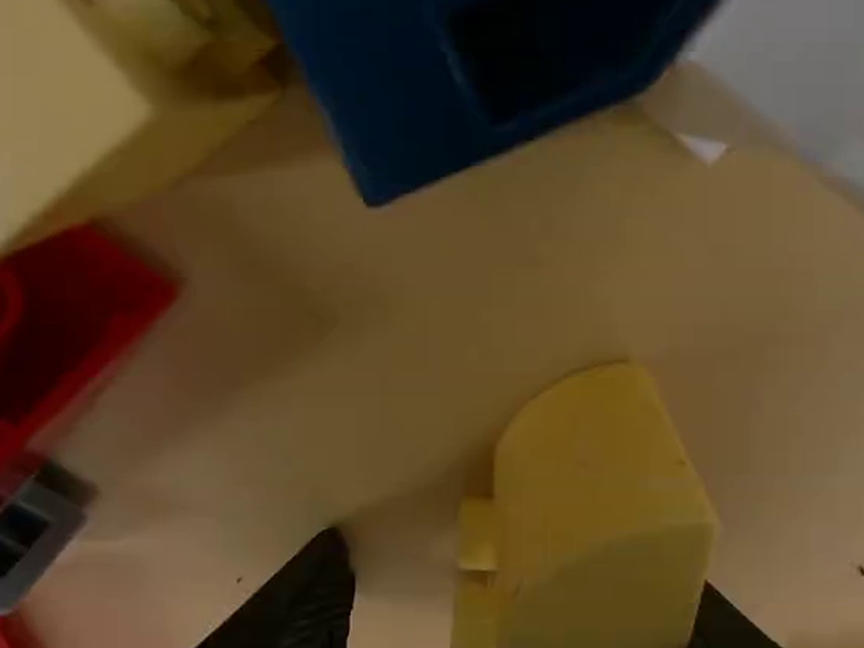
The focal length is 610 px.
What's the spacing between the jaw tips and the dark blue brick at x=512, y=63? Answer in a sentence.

The dark blue brick at x=512, y=63 lies roughly 7.7cm from the fingertips.

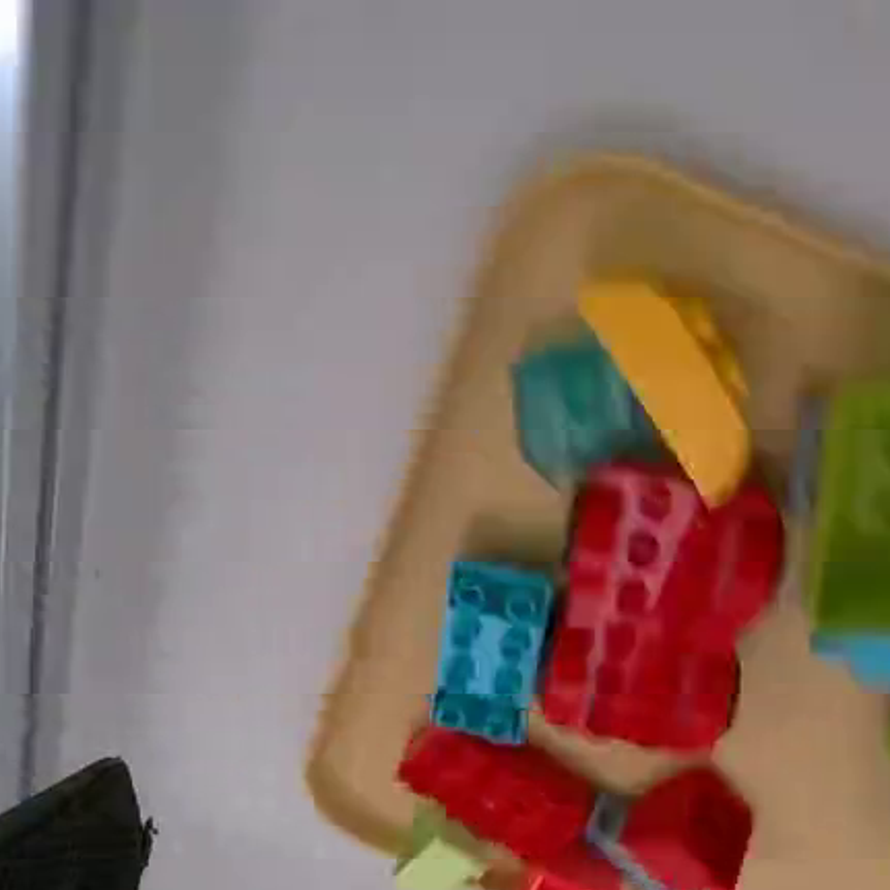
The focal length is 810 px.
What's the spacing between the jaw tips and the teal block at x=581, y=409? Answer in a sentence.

The teal block at x=581, y=409 lies roughly 14.1cm from the fingertips.

